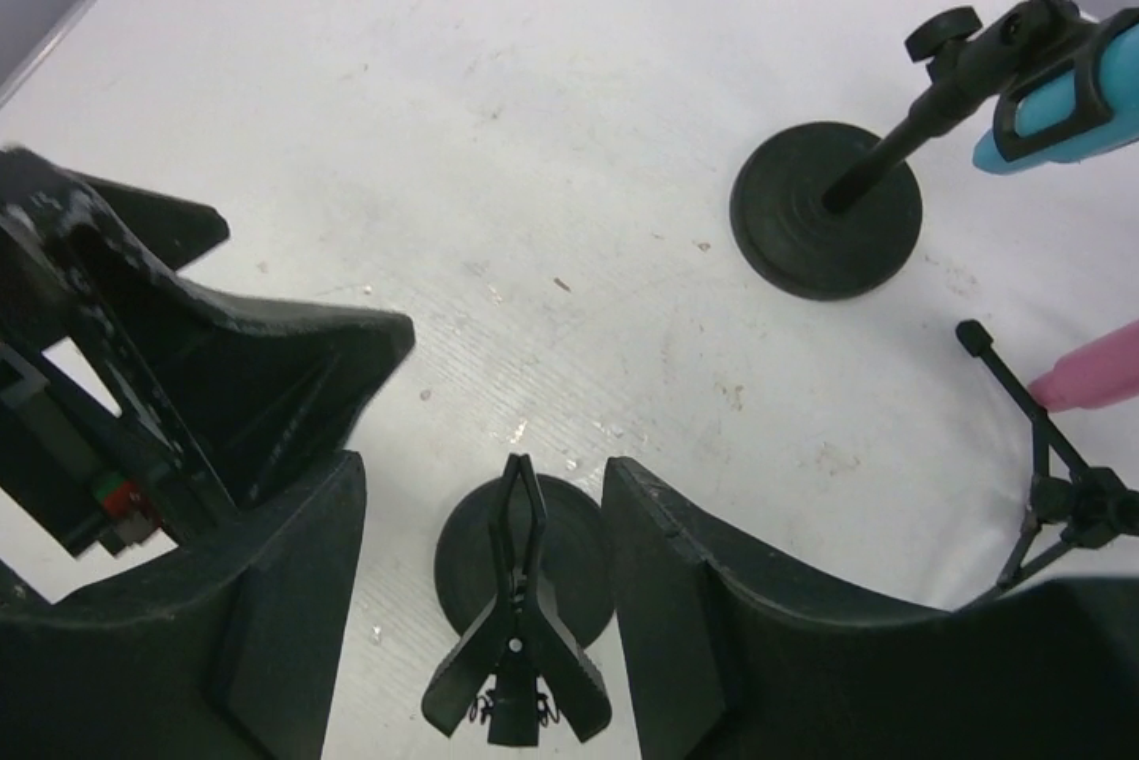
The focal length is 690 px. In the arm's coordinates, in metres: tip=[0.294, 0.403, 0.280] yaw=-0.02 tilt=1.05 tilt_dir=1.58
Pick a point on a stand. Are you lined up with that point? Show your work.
Stand: pixel (1089, 502)
Spot straight below the gripper: (513, 489)
Error right in the image ≈ 0.290 m
Error up in the image ≈ -0.010 m
Image right, in the arm's axes = (cos(yaw), sin(yaw)) = (cos(-0.02), sin(-0.02)) = (1.000, -0.020)
Image up, in the arm's axes = (-sin(yaw), cos(yaw)) = (0.020, 1.000)
Move = error right × image right + error up × image up = 0.290 × (1.000, -0.020) + (-0.010) × (0.020, 1.000) = (0.290, -0.016) m
Target = tip + move = (0.294, 0.403) + (0.290, -0.016) = (0.584, 0.387) m
Length of the move = √(0.290² + (-0.016)²) = 0.290 m
Lined up (within 0.02 m)? 0.290 ≥ 0.02, so no
